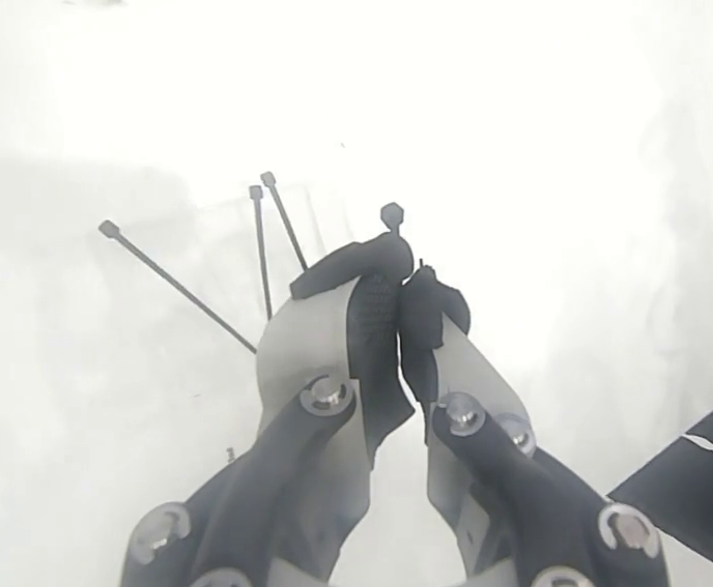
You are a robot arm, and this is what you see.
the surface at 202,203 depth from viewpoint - 8.5in
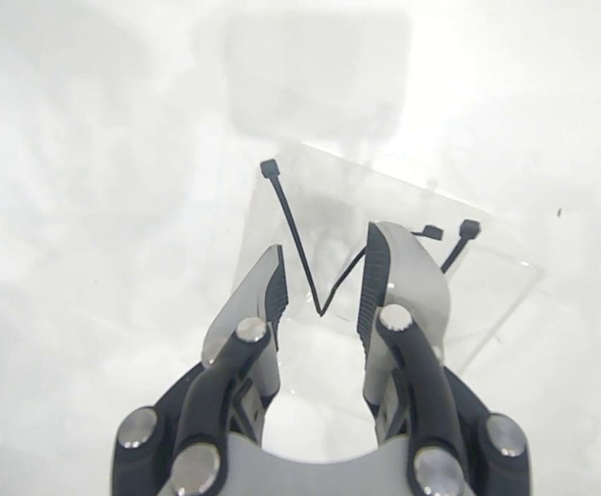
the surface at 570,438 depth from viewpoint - 6.8in
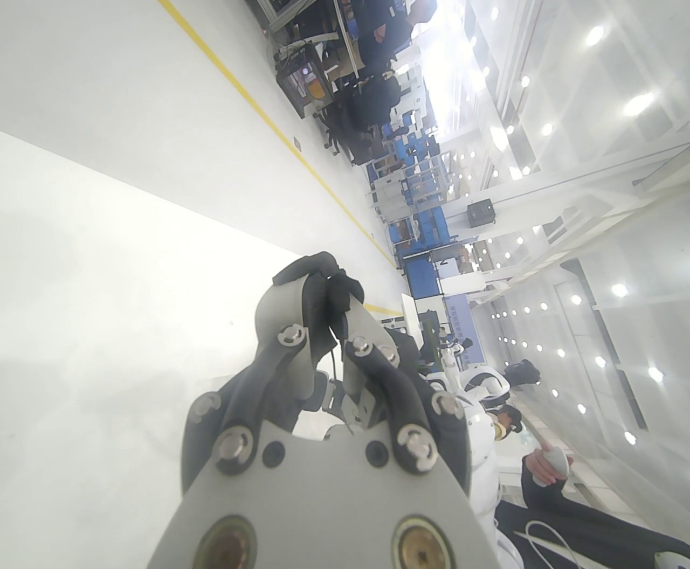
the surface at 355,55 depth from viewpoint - 96.9in
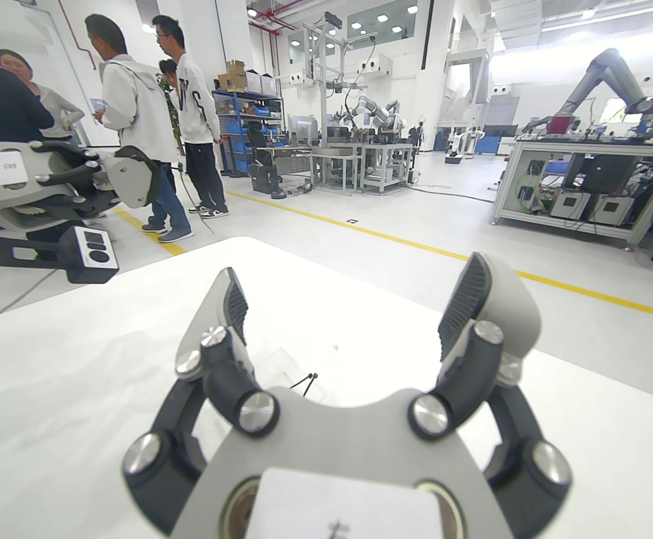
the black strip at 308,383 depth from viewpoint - 12.0in
